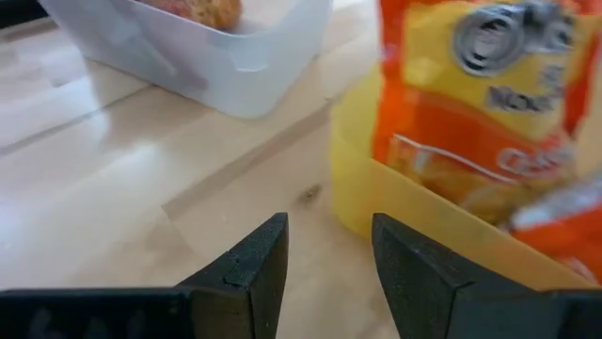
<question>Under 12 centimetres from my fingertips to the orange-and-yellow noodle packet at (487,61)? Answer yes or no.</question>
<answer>Yes.</answer>
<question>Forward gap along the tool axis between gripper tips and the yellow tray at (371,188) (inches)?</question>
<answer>0.9</answer>
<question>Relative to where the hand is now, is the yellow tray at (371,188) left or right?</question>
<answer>right</answer>
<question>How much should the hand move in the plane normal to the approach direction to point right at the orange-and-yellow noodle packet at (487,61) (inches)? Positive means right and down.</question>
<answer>2.1, -2.2</answer>
